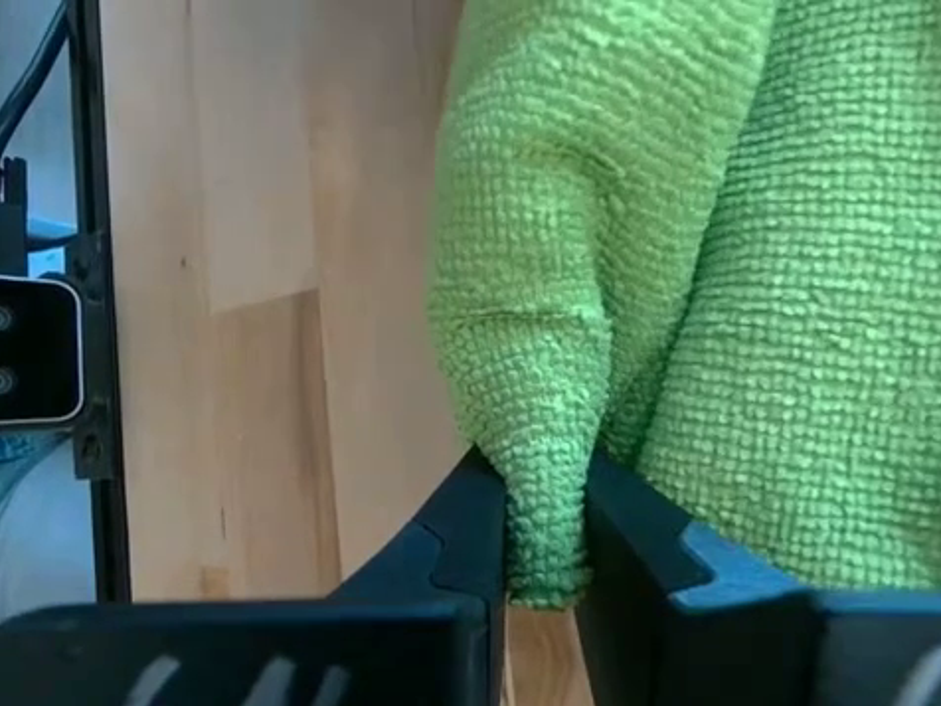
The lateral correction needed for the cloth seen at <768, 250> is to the right.
